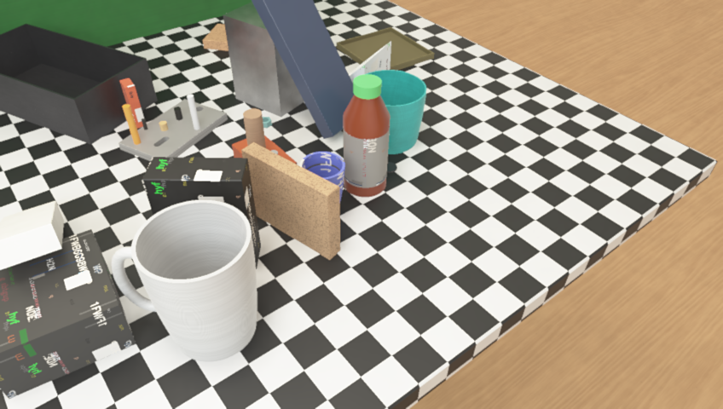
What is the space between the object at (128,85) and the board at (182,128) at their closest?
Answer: Roughly 1.1cm.
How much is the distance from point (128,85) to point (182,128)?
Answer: Roughly 8.7cm.
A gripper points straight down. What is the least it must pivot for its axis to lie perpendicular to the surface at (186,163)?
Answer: Roughly 0 deg.
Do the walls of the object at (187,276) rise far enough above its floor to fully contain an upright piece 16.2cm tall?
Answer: No.
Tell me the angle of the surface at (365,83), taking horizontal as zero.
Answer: Roughly 1 deg.
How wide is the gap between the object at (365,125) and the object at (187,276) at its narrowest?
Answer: Roughly 18.5cm.
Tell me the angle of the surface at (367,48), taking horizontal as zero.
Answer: Roughly 0 deg.
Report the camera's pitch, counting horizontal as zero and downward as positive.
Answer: Roughly 42 deg.
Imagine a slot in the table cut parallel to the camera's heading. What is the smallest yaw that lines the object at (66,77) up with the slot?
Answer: Roughly 64 deg.
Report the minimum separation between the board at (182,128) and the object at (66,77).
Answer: Roughly 4.2cm.
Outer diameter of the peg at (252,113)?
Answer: Roughly 2.1cm.
